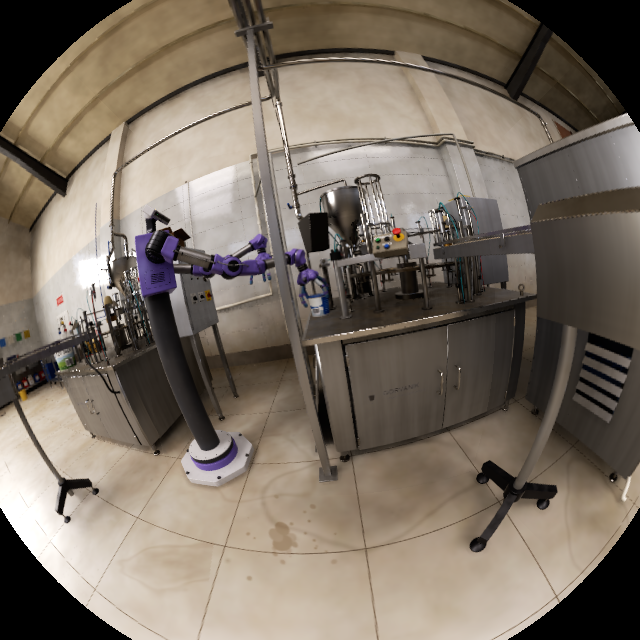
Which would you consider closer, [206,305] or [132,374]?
[132,374]

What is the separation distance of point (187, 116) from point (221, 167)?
5.243 feet

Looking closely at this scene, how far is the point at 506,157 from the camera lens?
2240 millimetres

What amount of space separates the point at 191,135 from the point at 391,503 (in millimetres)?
4773

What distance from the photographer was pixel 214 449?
111.8 cm

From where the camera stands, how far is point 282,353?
2.979 m

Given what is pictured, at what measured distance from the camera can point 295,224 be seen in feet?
8.690

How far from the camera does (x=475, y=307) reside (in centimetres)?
85.6

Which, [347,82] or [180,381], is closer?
[180,381]

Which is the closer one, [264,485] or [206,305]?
[264,485]

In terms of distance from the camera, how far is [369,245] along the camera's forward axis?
107.0 centimetres

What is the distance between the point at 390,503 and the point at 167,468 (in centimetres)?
143.4

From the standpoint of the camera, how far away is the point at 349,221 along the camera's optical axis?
160.4cm

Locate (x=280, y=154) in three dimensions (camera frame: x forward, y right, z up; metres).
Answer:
(2.436, -0.539, 2.259)

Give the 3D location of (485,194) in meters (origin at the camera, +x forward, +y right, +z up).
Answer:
(2.307, 2.462, 1.867)

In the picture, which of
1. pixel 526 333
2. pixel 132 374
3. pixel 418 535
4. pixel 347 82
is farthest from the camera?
pixel 347 82

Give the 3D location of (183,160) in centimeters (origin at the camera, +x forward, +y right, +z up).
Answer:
(239.8, -213.2, 249.2)

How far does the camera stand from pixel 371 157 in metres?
2.441

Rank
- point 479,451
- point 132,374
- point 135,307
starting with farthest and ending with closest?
point 135,307 → point 132,374 → point 479,451

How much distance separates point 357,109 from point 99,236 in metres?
5.065

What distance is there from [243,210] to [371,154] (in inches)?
75.46

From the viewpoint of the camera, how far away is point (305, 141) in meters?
2.398

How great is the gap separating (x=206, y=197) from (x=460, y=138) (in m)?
3.949
